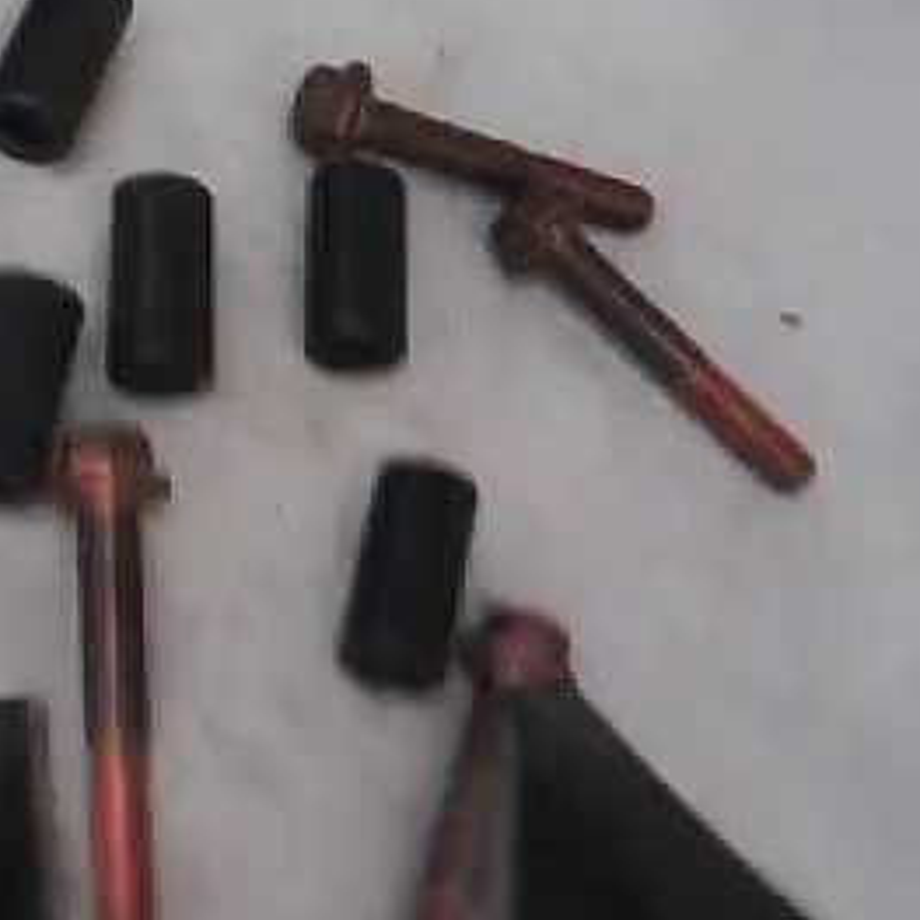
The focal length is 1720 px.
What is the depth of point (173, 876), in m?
0.251
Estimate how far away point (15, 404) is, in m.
0.259
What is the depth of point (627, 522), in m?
0.300
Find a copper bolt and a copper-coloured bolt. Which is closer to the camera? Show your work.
Copper bolt: at (540, 236), depth ≈ 30.1 cm
Copper-coloured bolt: at (113, 480), depth ≈ 26.0 cm
Comparison: 26.0 < 30.1
Closer to the camera: copper-coloured bolt
